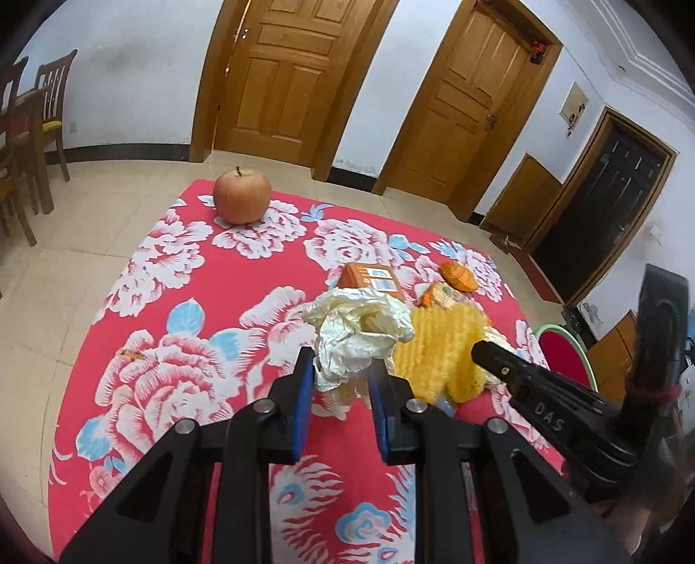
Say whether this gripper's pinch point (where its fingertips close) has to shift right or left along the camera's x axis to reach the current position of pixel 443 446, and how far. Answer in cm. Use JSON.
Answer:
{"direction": "right", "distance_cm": 2.7}

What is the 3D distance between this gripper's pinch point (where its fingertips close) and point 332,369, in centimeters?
2.8

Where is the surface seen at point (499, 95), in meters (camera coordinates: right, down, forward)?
(1.310, -1.613, 1.517)

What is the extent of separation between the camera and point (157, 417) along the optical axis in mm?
131

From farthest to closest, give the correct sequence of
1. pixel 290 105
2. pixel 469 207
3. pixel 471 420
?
pixel 469 207 → pixel 290 105 → pixel 471 420

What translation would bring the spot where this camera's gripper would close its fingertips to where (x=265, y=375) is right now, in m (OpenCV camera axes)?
(-0.058, 0.031, 0.055)

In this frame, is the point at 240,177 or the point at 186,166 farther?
the point at 186,166

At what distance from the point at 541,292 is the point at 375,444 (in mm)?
2437

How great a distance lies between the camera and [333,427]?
174mm

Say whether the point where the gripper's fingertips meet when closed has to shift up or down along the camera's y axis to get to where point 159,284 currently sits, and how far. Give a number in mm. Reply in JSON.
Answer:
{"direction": "up", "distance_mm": 37}

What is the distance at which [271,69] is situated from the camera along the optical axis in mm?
1294

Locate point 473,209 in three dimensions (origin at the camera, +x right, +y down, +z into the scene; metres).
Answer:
(1.160, -0.697, 2.128)

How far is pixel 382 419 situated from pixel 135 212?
1446 mm

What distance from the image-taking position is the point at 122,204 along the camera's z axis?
0.980m

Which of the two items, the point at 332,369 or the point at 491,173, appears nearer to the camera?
the point at 332,369

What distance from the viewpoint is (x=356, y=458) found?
0.161m

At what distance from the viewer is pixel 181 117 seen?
121.1cm

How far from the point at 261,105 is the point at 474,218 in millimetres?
2045

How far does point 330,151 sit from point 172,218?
1.590 metres

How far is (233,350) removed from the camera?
0.189 meters

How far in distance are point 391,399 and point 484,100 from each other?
2446 millimetres

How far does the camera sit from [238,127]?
1.572 m

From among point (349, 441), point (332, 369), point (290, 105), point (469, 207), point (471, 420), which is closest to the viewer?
point (332, 369)

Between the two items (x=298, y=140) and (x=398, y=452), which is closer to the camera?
(x=398, y=452)

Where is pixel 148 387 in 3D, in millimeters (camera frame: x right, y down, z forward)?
(-137, 71, 141)

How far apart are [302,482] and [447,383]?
13.2 cm

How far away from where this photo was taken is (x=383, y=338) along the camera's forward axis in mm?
101
